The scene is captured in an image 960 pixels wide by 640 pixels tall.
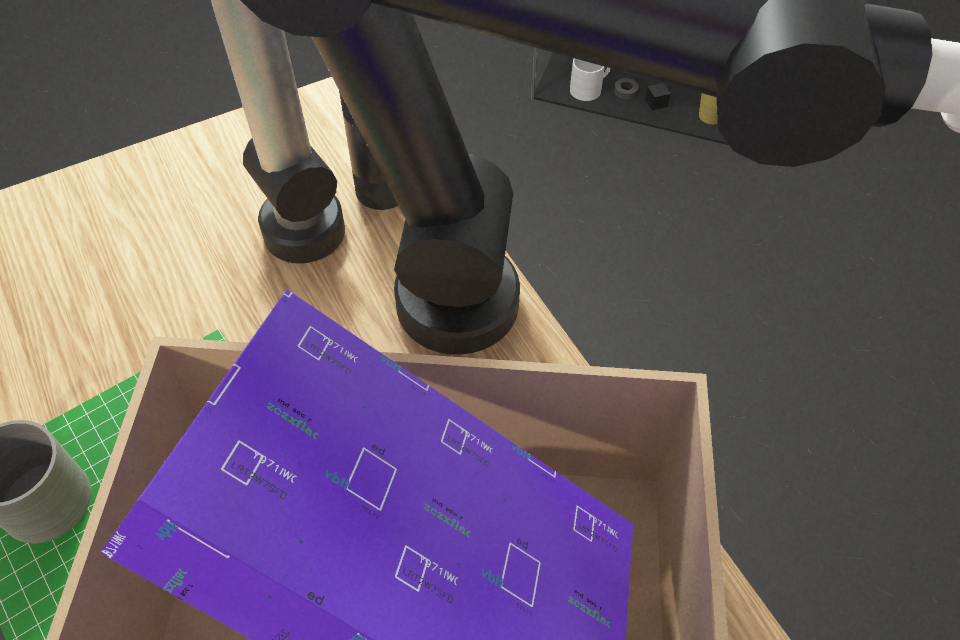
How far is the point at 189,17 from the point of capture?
2.445 m

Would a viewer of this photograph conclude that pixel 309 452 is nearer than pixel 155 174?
Yes

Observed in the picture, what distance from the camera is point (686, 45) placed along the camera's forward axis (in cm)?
50.7

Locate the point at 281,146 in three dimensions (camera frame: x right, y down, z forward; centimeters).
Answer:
(-17.8, -15.5, 77.6)

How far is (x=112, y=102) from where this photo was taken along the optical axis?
2242mm

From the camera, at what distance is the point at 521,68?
7.633ft

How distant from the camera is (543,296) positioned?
1892 mm

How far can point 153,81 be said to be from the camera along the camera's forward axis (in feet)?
7.510

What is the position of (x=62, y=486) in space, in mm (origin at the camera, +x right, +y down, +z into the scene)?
(-333, 133, 692)

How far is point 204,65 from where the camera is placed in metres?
2.327

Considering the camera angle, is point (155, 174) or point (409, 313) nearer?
point (409, 313)

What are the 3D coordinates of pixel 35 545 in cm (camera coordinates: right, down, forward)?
(-36.7, 18.6, 71.7)

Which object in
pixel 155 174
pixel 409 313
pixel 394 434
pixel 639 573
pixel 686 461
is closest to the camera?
pixel 394 434

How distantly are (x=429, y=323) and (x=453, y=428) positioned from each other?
0.826 feet

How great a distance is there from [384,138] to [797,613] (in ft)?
4.080

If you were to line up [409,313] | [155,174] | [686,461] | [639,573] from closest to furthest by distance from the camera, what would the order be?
[686,461], [639,573], [409,313], [155,174]

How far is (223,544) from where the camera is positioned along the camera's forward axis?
41.5cm

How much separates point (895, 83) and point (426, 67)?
305 mm

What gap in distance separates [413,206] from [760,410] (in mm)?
1234

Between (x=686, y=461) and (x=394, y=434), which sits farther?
(x=686, y=461)

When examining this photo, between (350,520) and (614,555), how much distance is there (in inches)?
7.88

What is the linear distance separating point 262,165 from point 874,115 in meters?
0.528

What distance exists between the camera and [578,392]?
63.7 centimetres
